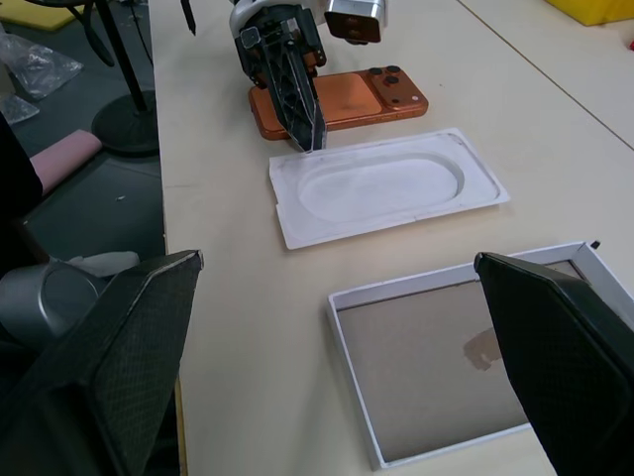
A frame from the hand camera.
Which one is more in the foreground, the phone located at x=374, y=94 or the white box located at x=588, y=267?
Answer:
the white box
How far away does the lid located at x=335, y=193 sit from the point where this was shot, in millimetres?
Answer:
304 mm
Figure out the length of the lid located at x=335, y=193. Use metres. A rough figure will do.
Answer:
0.17 m
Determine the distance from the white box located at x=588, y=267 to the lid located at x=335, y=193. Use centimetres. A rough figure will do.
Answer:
18 cm
